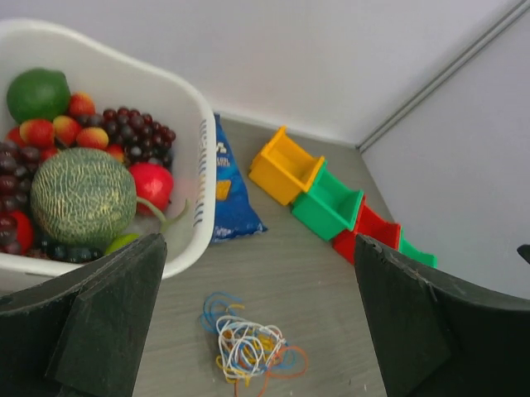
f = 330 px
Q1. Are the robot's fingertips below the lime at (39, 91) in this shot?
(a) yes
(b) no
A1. a

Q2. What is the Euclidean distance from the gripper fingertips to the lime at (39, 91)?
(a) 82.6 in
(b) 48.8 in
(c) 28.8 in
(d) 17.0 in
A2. d

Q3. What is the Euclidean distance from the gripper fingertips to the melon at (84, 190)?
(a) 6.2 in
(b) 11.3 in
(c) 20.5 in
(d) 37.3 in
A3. b

